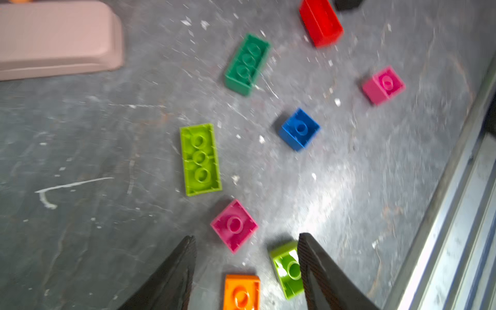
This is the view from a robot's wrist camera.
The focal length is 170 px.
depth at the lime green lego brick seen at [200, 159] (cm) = 17.2
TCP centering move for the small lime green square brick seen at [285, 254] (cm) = 3.4 right, then 6.2 down
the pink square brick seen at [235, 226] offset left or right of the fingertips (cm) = 1.1 left
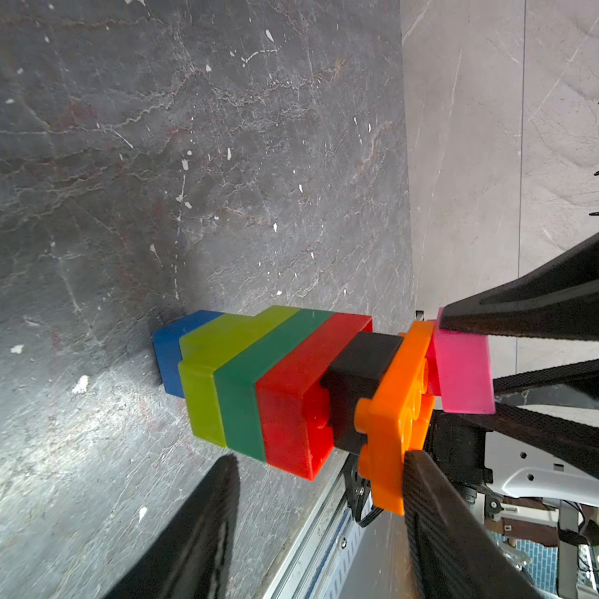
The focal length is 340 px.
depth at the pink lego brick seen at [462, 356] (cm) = 12.4
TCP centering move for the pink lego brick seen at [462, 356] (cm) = 5.3 right, then 1.0 up
